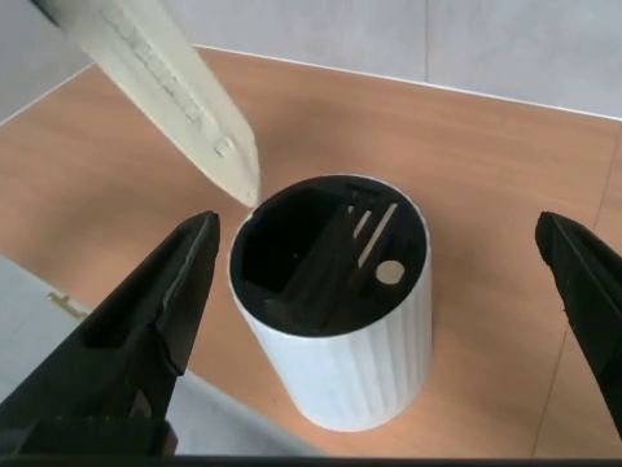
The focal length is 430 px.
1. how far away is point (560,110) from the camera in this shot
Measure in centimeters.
63.0
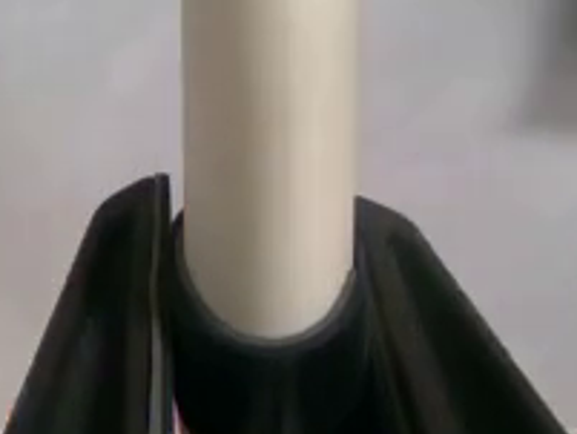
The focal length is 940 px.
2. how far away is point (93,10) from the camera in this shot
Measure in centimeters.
61.0
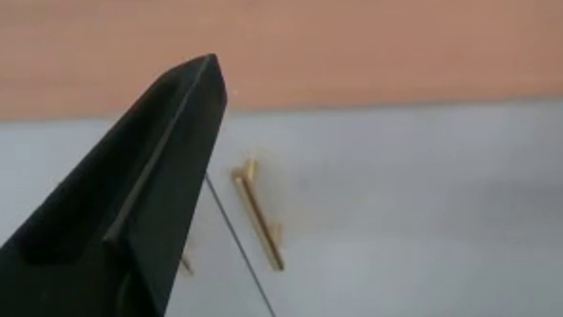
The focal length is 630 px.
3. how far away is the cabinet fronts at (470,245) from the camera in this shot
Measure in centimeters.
57.3
